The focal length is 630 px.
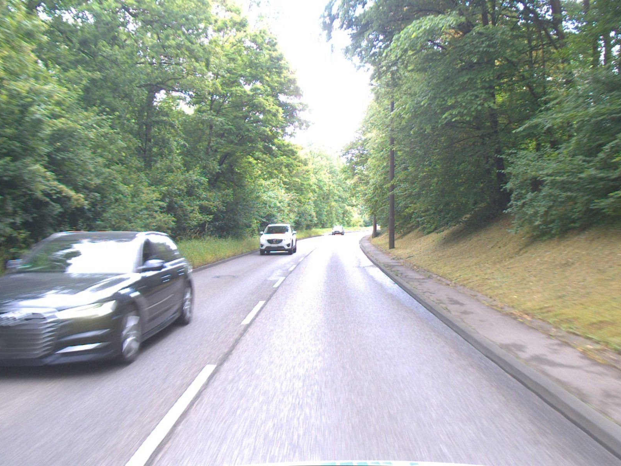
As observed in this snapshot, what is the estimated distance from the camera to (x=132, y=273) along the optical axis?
832 centimetres

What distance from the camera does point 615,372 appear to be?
606cm

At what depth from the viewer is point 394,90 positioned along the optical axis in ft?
94.7

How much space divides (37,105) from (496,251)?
1265 centimetres

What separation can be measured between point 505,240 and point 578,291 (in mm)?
9104

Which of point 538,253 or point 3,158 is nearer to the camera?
point 3,158

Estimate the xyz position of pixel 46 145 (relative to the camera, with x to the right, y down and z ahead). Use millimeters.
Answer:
(-5995, -1888, 14510)

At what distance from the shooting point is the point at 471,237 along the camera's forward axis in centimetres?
2470

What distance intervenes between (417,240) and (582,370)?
28.8 metres

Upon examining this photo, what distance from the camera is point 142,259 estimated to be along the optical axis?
9454 mm

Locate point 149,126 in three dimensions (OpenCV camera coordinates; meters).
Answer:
(-7.55, -4.76, 29.74)

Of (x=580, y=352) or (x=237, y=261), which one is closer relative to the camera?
(x=580, y=352)

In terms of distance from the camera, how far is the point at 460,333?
30.2 ft

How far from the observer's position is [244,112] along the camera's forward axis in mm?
37965

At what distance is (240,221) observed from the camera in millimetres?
39778

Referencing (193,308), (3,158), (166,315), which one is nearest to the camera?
(166,315)

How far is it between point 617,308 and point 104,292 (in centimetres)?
678

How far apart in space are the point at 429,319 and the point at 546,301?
1944 mm

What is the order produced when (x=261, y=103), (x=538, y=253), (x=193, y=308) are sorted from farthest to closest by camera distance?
(x=261, y=103)
(x=538, y=253)
(x=193, y=308)

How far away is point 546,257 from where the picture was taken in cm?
1457

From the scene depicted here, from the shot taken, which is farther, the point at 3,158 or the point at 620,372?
the point at 3,158

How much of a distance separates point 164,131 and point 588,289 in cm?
2284

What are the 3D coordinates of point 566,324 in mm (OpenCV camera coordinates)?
(3493, 1182, 8420)
